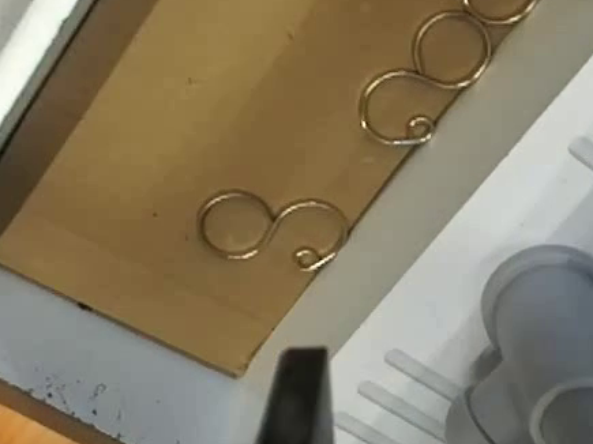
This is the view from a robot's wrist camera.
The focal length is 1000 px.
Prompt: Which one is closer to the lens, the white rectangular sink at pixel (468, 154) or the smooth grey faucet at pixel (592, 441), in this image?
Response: The nearer one is the smooth grey faucet.

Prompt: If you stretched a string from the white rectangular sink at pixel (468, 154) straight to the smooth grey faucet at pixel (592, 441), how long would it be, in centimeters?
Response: About 13.5 cm apart.

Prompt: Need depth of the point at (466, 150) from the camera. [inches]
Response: Its depth is about 15.0 in.

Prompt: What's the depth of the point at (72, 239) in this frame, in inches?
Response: Depth: 18.7 in.

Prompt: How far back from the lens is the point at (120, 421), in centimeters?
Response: I'd say 44.1 cm.

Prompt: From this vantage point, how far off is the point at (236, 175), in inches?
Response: Its depth is about 18.1 in.

